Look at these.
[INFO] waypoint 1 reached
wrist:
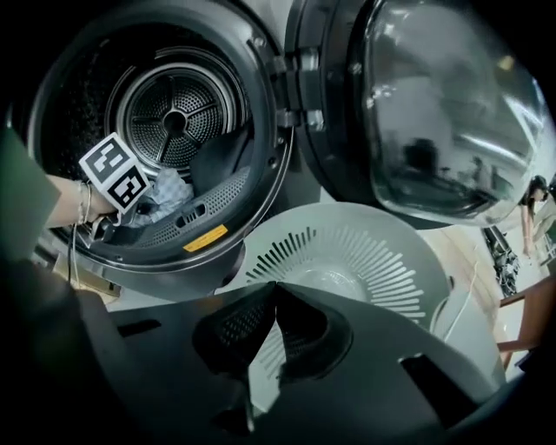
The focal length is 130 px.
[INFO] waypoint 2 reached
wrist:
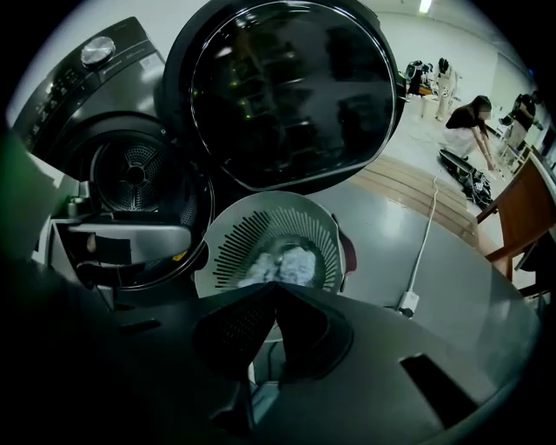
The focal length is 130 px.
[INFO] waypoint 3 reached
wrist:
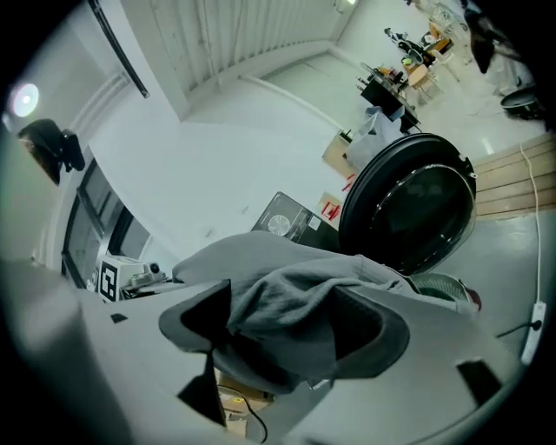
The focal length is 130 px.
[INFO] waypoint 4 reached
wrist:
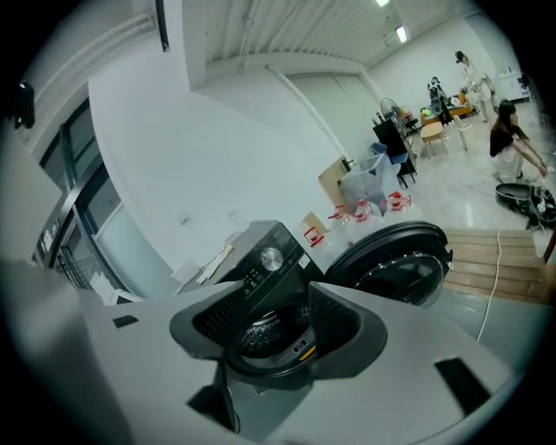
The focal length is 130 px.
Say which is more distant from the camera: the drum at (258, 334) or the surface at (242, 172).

The surface at (242, 172)

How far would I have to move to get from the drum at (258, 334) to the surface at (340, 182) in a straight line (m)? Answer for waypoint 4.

About 1.706 metres

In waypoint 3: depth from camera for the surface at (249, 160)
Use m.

About 1.240 metres

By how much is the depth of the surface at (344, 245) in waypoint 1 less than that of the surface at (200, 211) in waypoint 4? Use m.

0.725 metres

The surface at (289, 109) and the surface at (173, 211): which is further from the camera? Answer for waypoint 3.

The surface at (289, 109)

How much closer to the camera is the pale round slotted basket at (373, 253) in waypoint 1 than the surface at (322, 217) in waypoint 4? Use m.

1.202 metres

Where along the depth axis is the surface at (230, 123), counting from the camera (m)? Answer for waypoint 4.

About 1.093 metres

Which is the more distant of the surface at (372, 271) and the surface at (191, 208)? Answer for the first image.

The surface at (372, 271)

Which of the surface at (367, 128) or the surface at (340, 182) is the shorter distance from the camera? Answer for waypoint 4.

The surface at (340, 182)

